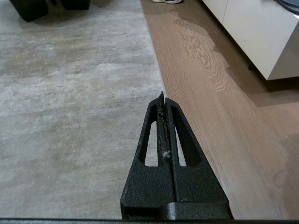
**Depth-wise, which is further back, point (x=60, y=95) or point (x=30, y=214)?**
point (x=60, y=95)

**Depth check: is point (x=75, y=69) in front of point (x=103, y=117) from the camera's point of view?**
no

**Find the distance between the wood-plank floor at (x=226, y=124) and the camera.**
36.7in

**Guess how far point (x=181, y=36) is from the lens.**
56.8in

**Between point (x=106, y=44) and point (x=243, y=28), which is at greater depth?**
point (x=106, y=44)

